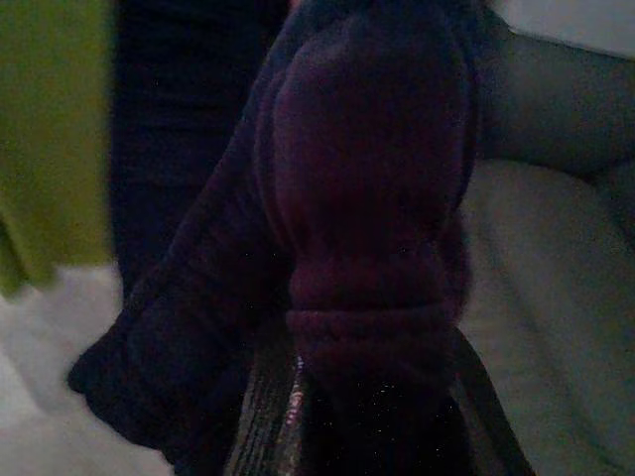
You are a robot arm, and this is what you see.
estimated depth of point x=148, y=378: 9.1 cm
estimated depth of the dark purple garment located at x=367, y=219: 6.0 cm
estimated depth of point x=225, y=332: 9.0 cm
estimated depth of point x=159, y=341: 9.1 cm
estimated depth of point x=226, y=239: 8.9 cm
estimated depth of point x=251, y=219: 8.6 cm
